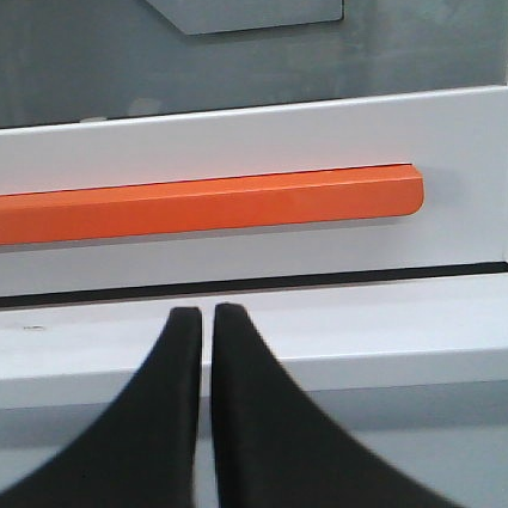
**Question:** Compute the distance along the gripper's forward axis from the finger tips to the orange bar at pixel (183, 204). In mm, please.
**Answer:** 197

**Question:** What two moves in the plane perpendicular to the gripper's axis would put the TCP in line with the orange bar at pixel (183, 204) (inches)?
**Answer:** 0.4 left, 1.8 down

